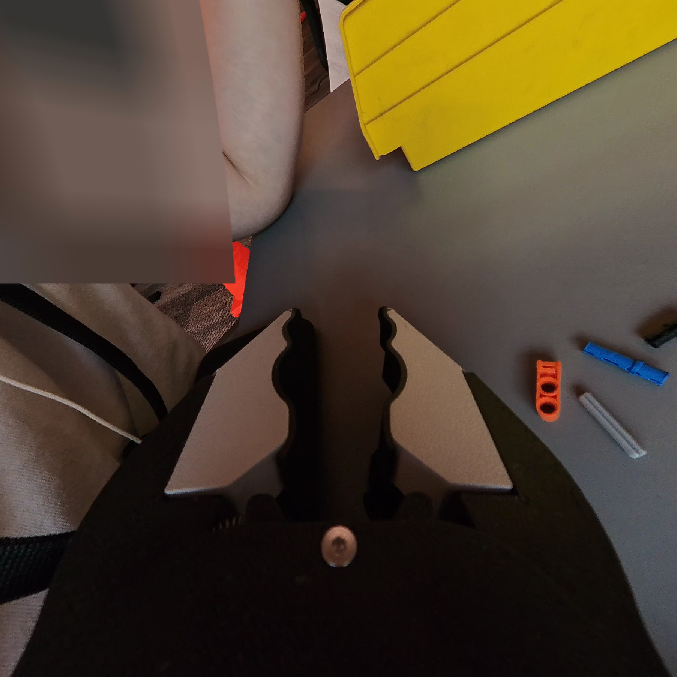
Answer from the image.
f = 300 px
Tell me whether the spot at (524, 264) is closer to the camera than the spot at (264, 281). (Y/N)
Y
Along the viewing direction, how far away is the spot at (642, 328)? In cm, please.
Maybe 11.2 centimeters.
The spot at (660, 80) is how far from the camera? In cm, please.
About 15.1 centimeters from the camera.
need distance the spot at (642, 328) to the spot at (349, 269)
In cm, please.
Just about 15.6 centimeters.
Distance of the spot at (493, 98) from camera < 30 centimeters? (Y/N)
Y
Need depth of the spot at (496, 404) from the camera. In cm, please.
Estimated at 8.1 centimeters.
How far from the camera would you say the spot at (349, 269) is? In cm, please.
21.5 centimeters.
